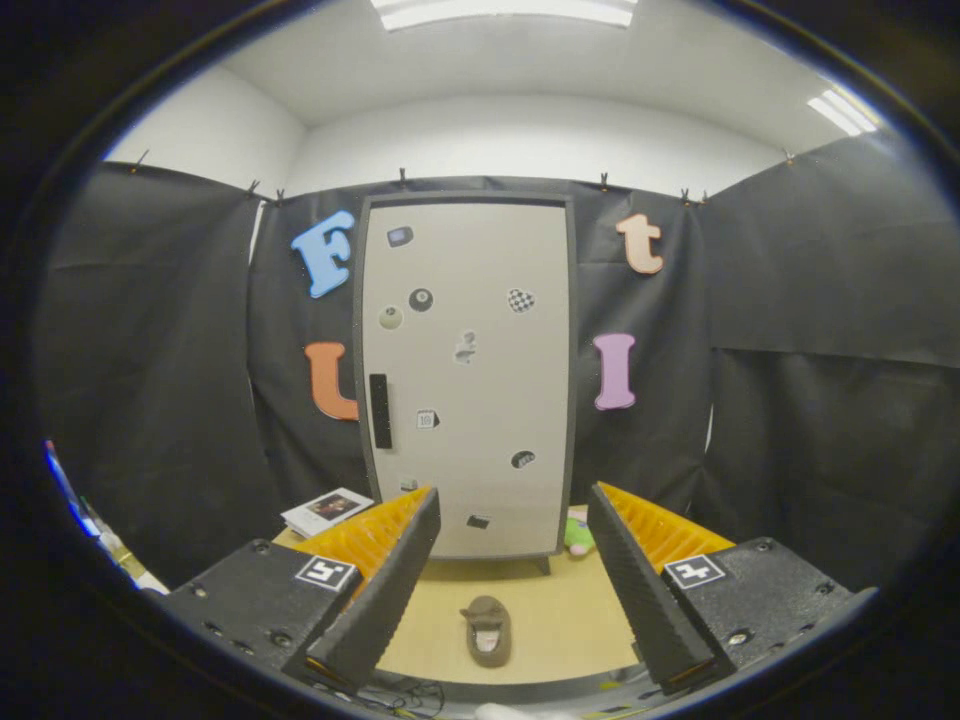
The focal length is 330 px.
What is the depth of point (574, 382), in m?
0.577
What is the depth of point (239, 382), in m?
0.910
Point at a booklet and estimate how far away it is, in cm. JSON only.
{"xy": [328, 511], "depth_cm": 76.0}
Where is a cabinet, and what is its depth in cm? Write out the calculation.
Location: (467, 375)
Opposite edges: (355, 376), (573, 376)
Span in pixels = 573 - 355 = 218 px
Real span ≈ 38.7 cm
Depth = focal length * real span / span in pixels = 330 * 38.7 / 218 = 58.6 cm
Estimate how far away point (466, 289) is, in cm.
53.5
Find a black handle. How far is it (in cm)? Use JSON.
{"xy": [381, 410], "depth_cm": 54.7}
